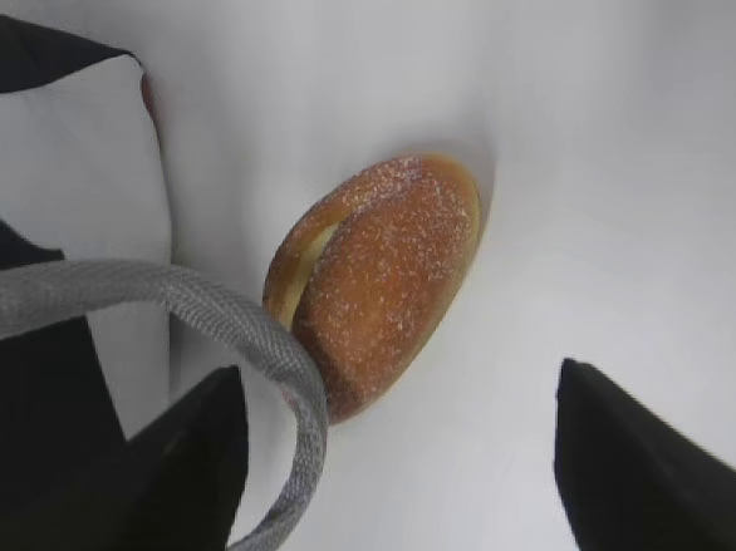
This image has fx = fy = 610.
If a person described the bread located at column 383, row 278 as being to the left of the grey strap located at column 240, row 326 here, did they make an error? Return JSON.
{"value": "yes"}
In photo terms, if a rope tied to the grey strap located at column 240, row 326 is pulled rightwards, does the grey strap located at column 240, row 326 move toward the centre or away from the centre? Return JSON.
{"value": "toward the centre"}
